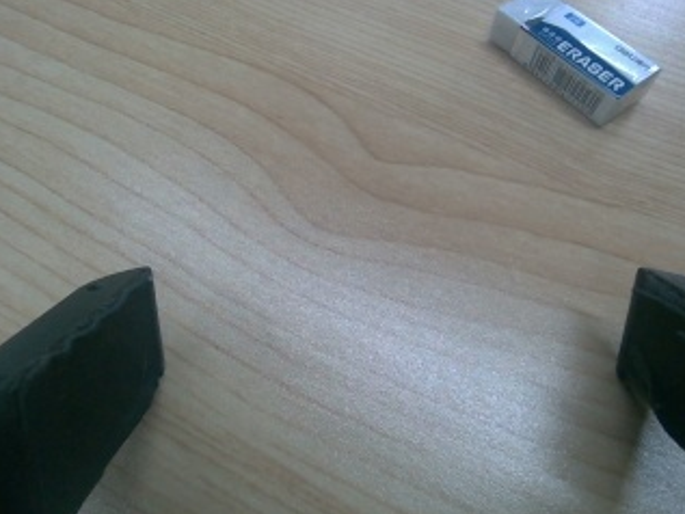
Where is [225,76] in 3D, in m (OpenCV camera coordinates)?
(-0.033, -0.051, 0.133)

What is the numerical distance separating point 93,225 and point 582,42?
13.2 centimetres

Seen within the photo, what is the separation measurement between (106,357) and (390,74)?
0.104 meters

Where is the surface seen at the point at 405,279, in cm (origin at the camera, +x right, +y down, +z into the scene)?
(1.4, 0.5, 10.4)

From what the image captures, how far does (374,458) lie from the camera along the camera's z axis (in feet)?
0.288

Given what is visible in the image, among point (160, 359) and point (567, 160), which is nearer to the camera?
point (160, 359)

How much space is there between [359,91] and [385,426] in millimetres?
88

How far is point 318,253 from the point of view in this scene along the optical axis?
0.353 feet

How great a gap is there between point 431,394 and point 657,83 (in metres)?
0.112

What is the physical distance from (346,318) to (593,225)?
0.063 metres

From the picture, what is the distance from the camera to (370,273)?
105 mm

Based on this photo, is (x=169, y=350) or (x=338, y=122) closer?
(x=169, y=350)

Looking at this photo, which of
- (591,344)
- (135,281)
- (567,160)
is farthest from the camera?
(567,160)

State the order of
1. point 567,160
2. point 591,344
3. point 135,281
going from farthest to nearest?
point 567,160, point 591,344, point 135,281

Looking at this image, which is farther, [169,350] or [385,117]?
[385,117]

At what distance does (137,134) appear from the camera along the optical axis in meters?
0.124

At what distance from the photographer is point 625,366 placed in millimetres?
92

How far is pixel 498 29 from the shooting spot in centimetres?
13.4

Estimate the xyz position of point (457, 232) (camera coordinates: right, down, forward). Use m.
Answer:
(0.027, -0.006, 0.110)

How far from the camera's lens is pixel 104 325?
6.8 centimetres

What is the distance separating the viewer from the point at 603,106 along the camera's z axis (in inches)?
4.68

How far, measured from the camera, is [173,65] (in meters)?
0.136
